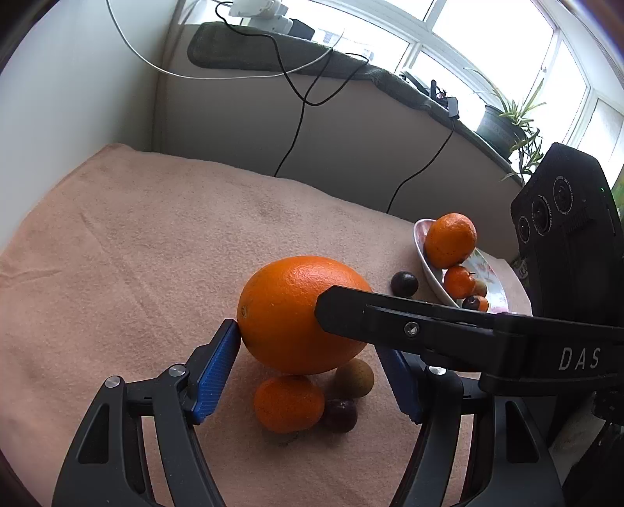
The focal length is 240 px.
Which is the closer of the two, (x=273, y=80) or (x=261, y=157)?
(x=273, y=80)

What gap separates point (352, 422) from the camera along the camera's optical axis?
4.52 inches

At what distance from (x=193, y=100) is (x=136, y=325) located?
0.38 m

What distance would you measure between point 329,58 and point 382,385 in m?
0.43

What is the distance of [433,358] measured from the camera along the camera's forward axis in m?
0.07

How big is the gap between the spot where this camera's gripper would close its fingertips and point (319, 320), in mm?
39

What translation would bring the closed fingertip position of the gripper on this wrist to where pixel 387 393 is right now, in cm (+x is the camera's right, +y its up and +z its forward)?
(5.9, -6.4, 2.0)

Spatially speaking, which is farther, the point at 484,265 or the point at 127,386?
the point at 484,265

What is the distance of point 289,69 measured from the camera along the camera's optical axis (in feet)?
0.94

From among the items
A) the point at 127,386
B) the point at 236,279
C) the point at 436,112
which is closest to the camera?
the point at 127,386

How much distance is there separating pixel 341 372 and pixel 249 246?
0.407 feet

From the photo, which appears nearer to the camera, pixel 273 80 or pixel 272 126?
pixel 273 80

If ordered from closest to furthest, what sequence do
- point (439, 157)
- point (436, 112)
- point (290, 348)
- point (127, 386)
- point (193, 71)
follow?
point (127, 386)
point (290, 348)
point (193, 71)
point (436, 112)
point (439, 157)

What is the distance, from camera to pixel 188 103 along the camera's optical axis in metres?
0.32

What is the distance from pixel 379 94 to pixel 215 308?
39.9 cm

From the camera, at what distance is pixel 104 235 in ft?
0.48

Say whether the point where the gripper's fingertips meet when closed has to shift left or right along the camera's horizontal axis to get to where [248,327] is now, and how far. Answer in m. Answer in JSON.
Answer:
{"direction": "left", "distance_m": 0.027}

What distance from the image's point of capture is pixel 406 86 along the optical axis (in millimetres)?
313

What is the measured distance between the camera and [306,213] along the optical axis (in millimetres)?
256

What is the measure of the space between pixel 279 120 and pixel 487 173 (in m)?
0.48

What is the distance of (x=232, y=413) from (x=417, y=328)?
10.8 cm

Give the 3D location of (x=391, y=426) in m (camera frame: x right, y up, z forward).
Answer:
(0.058, -0.116, 0.129)

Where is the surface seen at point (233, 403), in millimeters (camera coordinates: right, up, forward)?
(-42, -81, 114)

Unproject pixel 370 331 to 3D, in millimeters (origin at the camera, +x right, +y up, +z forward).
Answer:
(22, -25, 79)

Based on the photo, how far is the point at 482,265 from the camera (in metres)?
0.30

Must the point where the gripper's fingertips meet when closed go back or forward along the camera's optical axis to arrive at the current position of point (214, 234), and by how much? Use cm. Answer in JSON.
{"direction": "forward", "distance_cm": 6.3}

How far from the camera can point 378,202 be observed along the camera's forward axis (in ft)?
1.56
